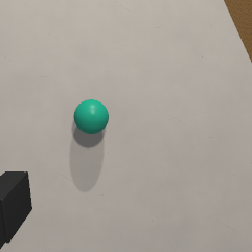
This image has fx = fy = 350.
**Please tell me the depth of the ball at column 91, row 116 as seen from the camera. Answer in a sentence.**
The camera depth at the ball at column 91, row 116 is 390 mm.

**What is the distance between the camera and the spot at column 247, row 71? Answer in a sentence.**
The distance from the camera to the spot at column 247, row 71 is 475 mm.

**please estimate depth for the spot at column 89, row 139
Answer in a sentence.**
Along the camera's viewing axis, the spot at column 89, row 139 is 428 mm out.

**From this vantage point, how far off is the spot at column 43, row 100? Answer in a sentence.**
The z-distance from the camera to the spot at column 43, row 100 is 421 mm.

